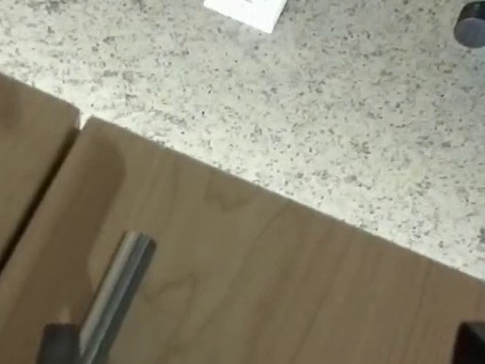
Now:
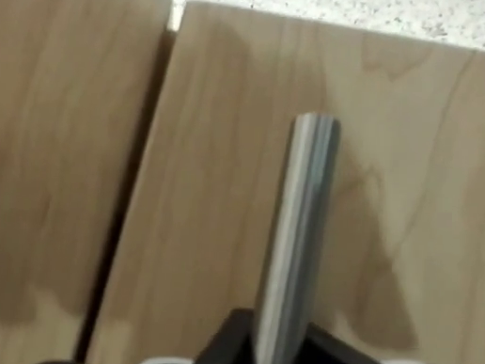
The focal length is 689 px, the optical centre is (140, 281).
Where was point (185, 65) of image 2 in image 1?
[74, 167]
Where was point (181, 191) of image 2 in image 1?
[47, 261]
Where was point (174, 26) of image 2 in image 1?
[76, 132]
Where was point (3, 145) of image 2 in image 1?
out of view
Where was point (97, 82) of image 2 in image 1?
[4, 164]
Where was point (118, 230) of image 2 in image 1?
out of view
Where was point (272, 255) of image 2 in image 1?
[79, 327]
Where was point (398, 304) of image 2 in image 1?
out of view
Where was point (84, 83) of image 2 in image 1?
out of view
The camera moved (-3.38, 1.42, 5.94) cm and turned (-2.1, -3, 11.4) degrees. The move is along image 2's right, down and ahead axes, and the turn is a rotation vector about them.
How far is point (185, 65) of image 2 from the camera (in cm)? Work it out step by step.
In image 1: (74, 167)
Lens distortion: small
Without the rotation = (74, 167) rotated by (2.1, 3, -11.4) degrees = (86, 153)
Parallax in x = 86 - 185 = -99 px
Pixels from centre = 86 - 140 = -54 px
Depth = (focal length * move right - pixels from centre * move ahead) / parallax = (689 * (-3.38) - (-54) * 5.94) / (-99) = (-2328.82 - (-320.76)) / (-99) = -2008.06 / (-99) = 20.3 cm
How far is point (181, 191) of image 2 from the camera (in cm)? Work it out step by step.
In image 1: (47, 261)
Lens distortion: small
Without the rotation = (47, 261) rotated by (2.1, 3, -11.4) degrees = (79, 251)
Parallax in x = 79 - 181 = -102 px
Pixels from centre = 79 - 140 = -61 px
Depth = (focal length * move right - pixels from centre * move ahead) / parallax = (689 * (-3.38) - (-61) * 5.94) / (-102) = (-2328.82 - (-362.34)) / (-102) = -1966.48 / (-102) = 19.3 cm
